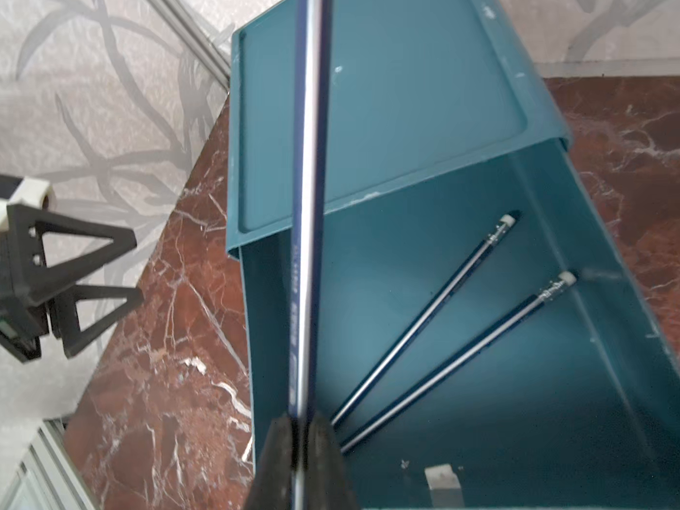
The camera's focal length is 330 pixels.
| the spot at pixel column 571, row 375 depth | 189 millimetres |
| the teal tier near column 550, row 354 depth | 194 millimetres |
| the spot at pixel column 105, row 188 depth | 542 millimetres |
